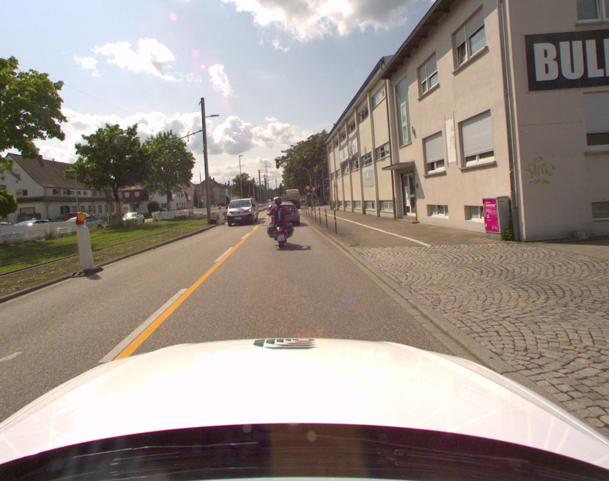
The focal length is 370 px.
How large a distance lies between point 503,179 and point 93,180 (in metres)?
33.9

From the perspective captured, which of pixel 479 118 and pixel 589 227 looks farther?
pixel 479 118

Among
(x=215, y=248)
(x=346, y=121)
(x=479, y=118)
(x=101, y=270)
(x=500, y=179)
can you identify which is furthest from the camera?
(x=346, y=121)

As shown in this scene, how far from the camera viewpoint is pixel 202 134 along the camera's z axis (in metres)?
28.7

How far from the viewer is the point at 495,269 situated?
703cm

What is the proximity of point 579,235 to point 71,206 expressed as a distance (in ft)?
209

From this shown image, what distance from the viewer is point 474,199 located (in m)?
12.0

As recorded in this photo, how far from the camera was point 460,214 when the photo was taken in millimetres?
13131

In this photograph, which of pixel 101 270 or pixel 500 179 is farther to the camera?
pixel 500 179

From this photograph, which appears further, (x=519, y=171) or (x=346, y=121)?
(x=346, y=121)

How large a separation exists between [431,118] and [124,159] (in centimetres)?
2777

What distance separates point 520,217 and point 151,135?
167ft

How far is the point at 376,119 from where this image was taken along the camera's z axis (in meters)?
22.3

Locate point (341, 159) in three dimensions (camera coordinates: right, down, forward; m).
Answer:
(3.43, -7.68, 35.47)

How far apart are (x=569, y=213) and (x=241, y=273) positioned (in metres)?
8.26

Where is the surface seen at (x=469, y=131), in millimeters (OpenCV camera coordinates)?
(5182, -3436, 11958)

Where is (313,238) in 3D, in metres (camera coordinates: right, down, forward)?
(0.30, -0.11, 14.64)

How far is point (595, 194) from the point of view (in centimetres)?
983

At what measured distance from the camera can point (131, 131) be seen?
31291 millimetres

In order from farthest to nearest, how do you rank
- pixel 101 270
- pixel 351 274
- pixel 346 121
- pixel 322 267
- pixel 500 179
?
1. pixel 346 121
2. pixel 500 179
3. pixel 101 270
4. pixel 322 267
5. pixel 351 274

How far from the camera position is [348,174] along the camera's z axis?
33325 millimetres

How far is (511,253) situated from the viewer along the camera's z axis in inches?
334

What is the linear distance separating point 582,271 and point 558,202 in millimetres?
4103
